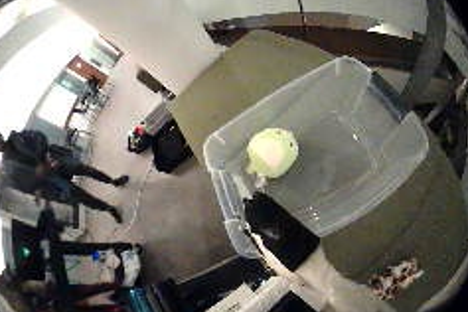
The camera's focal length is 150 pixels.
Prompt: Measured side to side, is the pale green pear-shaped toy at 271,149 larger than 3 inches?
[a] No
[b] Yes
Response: [b] Yes

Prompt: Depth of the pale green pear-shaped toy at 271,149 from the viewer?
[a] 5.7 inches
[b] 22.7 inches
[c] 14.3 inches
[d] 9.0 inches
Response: [c] 14.3 inches

